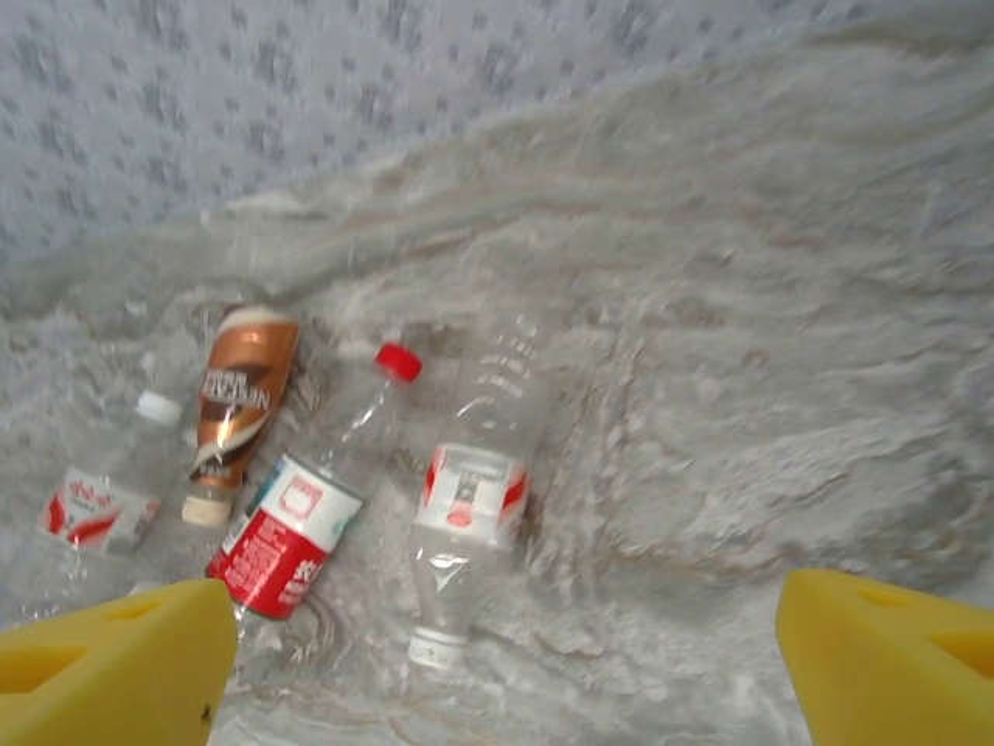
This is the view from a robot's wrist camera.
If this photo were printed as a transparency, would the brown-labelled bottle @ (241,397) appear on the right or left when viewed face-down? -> Right
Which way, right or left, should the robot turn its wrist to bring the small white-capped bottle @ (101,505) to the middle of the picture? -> Left
